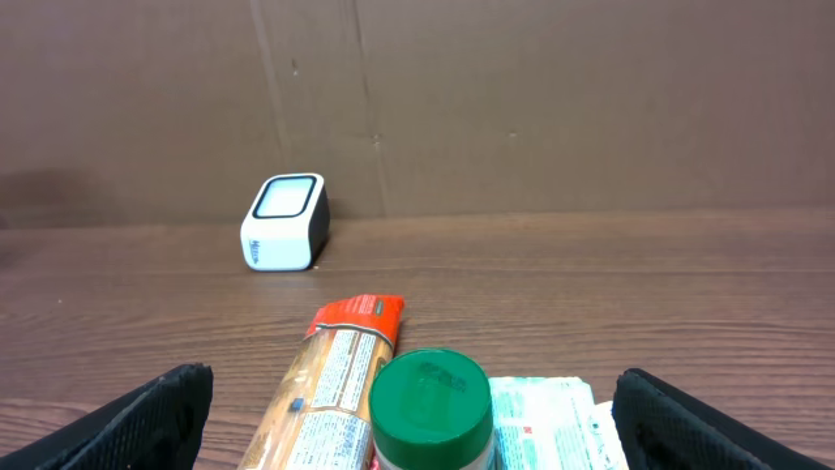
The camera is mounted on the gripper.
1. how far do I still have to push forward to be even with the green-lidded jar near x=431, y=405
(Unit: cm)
About 8.7 cm.
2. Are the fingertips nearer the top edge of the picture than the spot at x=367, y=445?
Yes.
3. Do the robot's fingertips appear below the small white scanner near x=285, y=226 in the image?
Yes.
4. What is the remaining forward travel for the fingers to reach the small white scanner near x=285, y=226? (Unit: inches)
About 15.5 in.
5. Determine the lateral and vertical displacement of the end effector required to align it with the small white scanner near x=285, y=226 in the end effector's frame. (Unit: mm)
Left: 158 mm, down: 133 mm.
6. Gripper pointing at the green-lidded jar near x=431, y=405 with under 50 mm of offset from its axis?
No.
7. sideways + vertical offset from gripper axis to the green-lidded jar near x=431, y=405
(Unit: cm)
Right: 0.8 cm, down: 9.7 cm.
